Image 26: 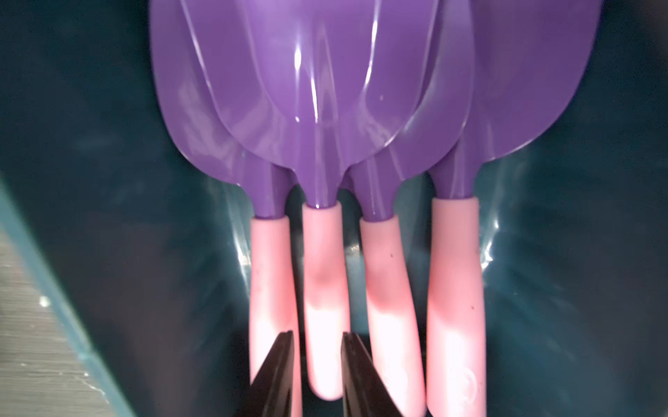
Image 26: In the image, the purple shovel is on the right.
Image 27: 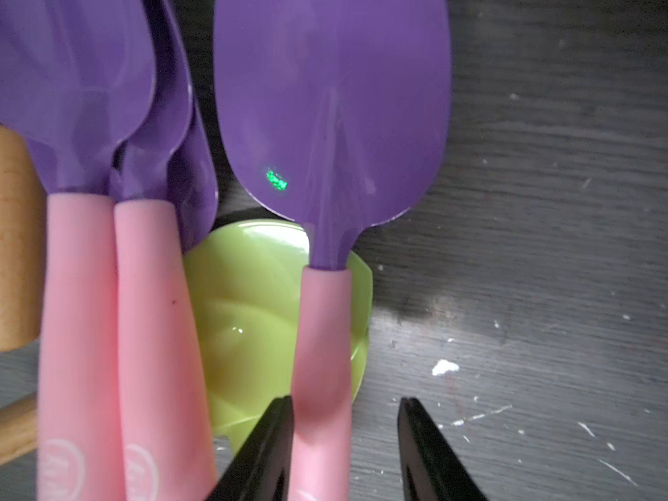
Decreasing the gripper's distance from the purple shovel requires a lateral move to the left.
